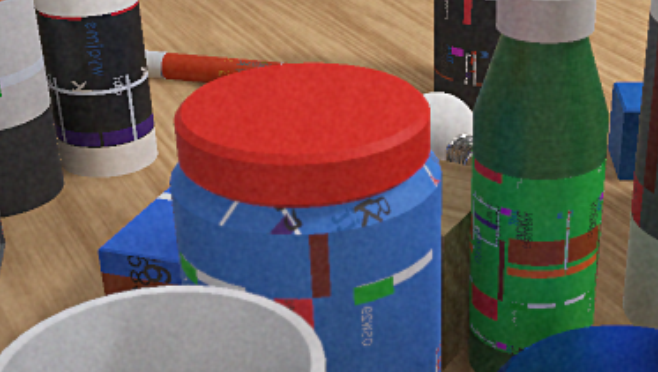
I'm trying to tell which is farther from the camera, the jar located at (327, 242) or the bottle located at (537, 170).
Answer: It's the bottle.
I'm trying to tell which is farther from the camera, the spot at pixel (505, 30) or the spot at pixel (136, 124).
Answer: It's the spot at pixel (136, 124).
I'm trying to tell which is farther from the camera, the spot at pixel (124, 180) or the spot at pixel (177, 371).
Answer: It's the spot at pixel (124, 180).
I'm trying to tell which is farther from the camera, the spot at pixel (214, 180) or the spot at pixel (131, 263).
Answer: It's the spot at pixel (131, 263).
